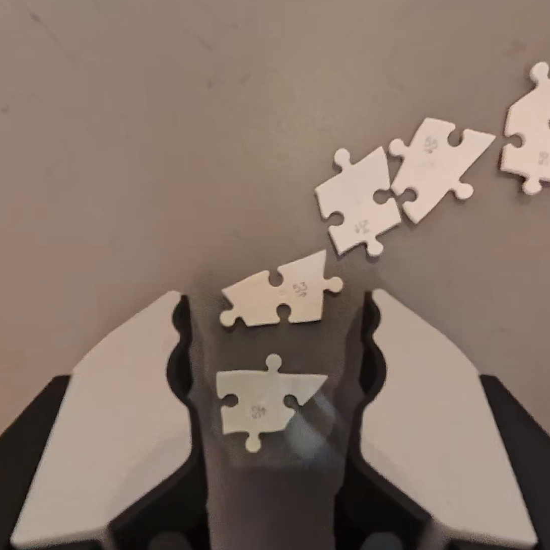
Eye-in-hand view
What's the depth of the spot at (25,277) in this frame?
about 15.6 centimeters
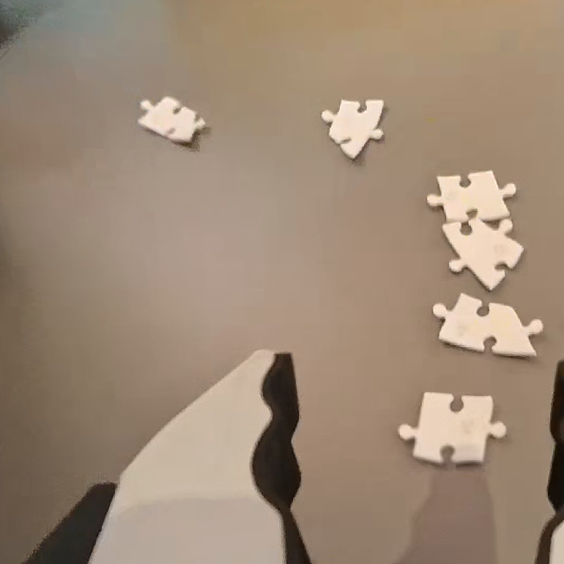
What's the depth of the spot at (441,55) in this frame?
about 33.5 centimeters
